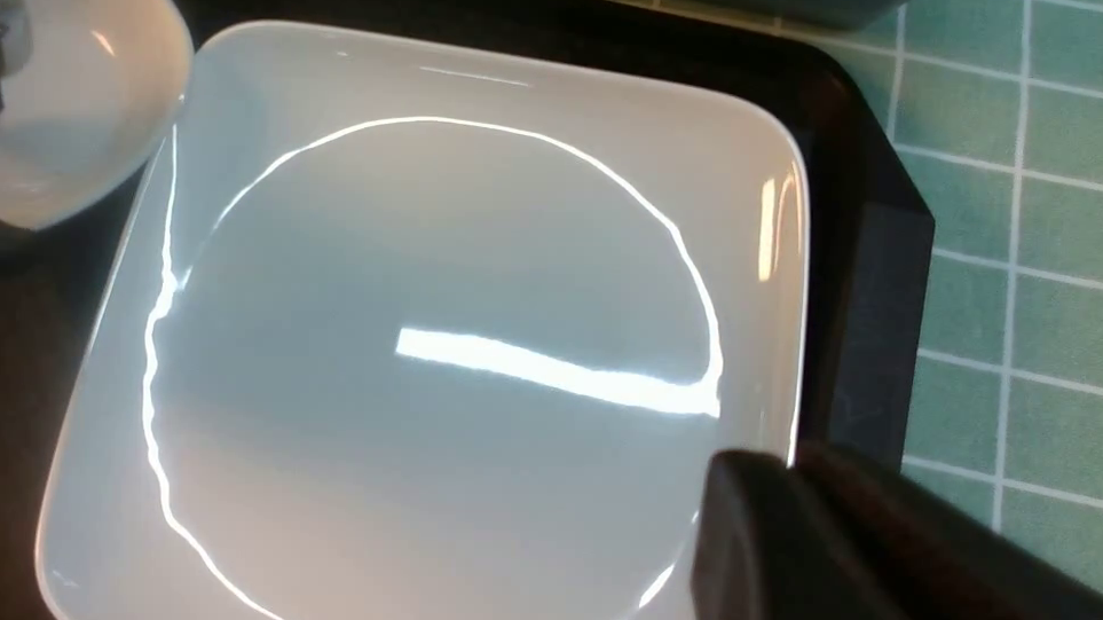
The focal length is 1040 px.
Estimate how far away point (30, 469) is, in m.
0.366
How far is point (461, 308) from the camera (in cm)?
37.4
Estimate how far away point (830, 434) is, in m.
0.339
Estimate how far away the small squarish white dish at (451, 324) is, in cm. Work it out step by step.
True span ~ 24.3 cm
Edges: (99, 319), (795, 429)
Span in the image = sqrt((795 - 99)**2 + (429 - 319)**2) = 705 px
Depth = focal length * true span / span in the image = 1040 * 24.3 / 705 = 35.8 cm
